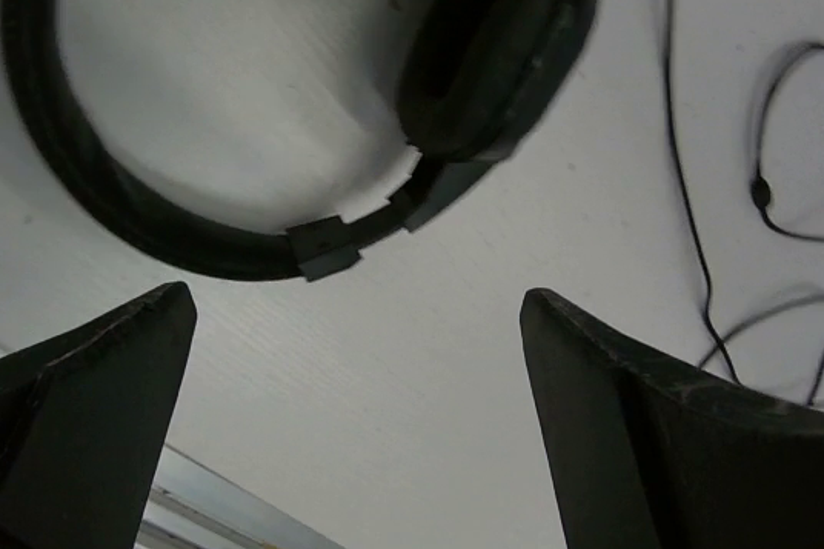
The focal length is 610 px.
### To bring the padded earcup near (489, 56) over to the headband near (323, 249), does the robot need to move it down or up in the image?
down

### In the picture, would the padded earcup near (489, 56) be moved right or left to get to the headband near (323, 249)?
left

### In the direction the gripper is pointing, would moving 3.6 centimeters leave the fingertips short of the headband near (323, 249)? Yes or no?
yes

